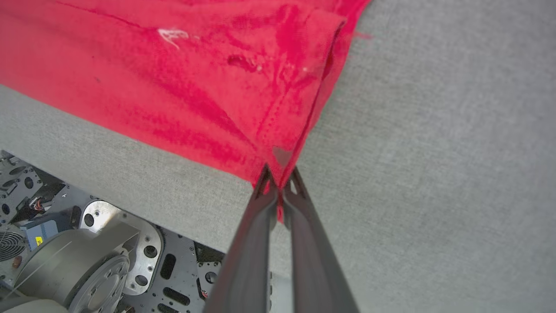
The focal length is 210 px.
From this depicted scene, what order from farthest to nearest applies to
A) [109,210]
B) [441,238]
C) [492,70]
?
[109,210] > [441,238] > [492,70]

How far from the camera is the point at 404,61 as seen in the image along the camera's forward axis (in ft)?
0.408

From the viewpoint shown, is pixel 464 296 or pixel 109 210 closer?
pixel 464 296

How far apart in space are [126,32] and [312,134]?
0.438ft

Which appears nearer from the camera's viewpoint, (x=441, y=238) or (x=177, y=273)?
(x=441, y=238)

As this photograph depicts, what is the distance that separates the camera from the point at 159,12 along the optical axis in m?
0.124

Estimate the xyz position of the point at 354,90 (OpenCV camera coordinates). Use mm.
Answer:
(47, -39, 130)

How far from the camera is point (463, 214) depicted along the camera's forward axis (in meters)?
0.140

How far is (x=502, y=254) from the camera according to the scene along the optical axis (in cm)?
14.4

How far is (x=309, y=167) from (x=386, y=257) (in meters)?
0.089

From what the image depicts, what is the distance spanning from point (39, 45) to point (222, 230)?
18.8 cm

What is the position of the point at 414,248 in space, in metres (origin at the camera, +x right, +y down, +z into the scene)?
(0.098, 0.067, 0.150)

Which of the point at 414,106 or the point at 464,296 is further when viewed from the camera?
the point at 464,296

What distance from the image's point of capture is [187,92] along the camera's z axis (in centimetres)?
13.5

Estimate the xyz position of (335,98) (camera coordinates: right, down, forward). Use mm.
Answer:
(37, -34, 133)

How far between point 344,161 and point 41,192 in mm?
574

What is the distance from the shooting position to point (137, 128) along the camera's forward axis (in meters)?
0.153

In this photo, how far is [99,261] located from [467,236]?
1.524ft

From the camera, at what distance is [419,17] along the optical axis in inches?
4.69

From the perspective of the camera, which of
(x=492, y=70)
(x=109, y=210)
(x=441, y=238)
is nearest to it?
(x=492, y=70)

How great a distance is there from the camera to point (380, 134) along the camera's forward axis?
0.134m

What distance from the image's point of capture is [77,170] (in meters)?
0.176

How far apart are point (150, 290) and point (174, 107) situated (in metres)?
0.480
